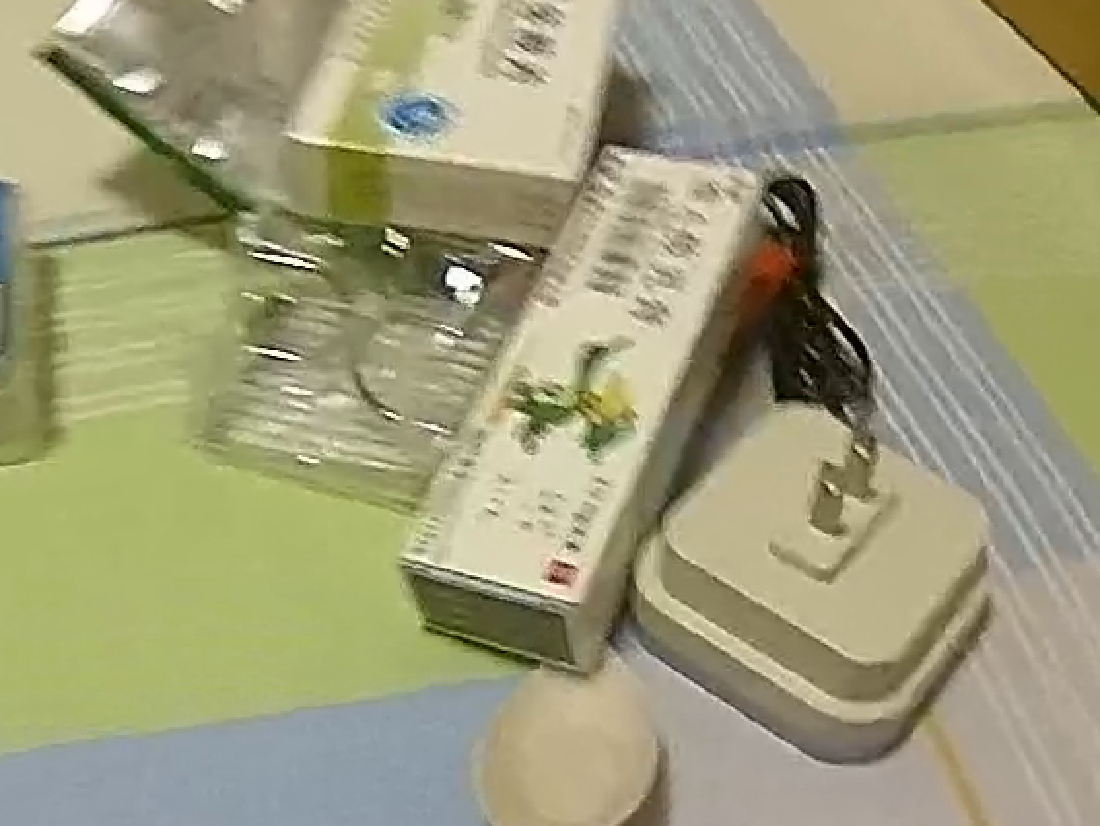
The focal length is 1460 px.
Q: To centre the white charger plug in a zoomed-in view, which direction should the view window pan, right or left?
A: right
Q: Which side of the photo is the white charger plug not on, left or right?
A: left
